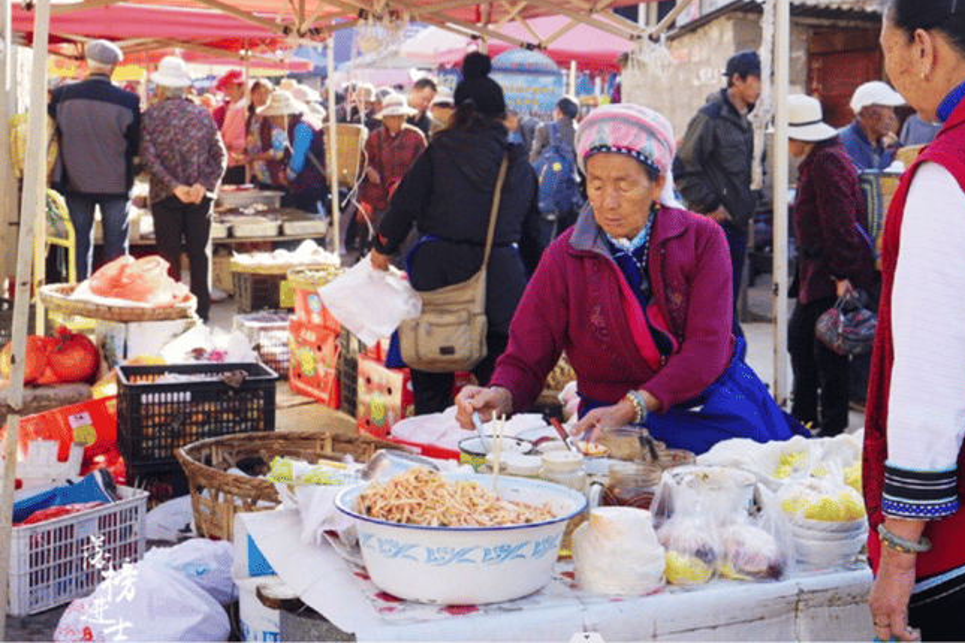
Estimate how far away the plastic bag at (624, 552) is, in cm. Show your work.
Opposite edges: (571, 551), (665, 551)
Real size ≈ 17.2 cm
Apparent size = 665 − 571 = 94 px
Focal length ≈ 1180 px
Distance from the camera = focal length × real size / apparent size = 1180 × 17.2 / 94 = 215.9 cm
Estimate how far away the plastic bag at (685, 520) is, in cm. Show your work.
Opposite edges: (670, 471), (698, 585)
Real size ≈ 23.1 cm
Apparent size = √((698 − 670)² + (585 − 471)²) = 117 px
Distance from the camera = focal length × real size / apparent size = 1180 × 23.1 / 117 = 233.0 cm
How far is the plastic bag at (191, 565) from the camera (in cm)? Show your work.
Opposite edges: (149, 549), (234, 599)
Real size ≈ 29.9 cm
Apparent size = √((234 − 149)² + (599 − 549)²) = 99 px
Distance from the camera = focal length × real size / apparent size = 1180 × 29.9 / 99 = 356.4 cm
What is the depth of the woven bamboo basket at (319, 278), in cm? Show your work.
Opposite edges: (287, 273), (345, 270)
Real size ≈ 35.6 cm
Apparent size = √((345 − 287)² + (273 − 270)²) = 58 px
Distance from the camera = focal length × real size / apparent size = 1180 × 35.6 / 58 = 724.3 cm
